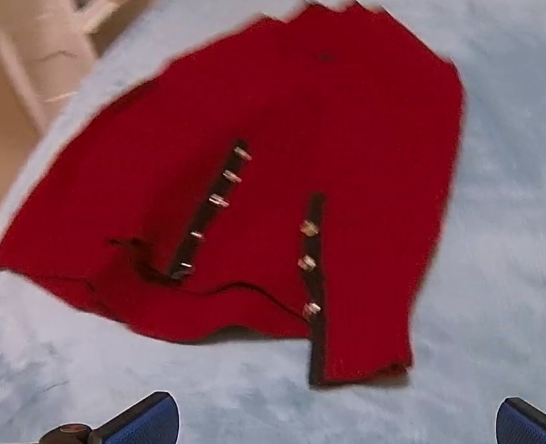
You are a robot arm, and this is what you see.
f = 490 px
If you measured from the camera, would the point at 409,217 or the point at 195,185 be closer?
point at 409,217
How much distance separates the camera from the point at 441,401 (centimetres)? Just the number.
29.4
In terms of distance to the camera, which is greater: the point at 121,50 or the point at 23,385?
point at 121,50
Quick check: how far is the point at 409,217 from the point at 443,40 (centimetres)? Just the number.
38.6
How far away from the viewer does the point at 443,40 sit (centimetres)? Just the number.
65.4
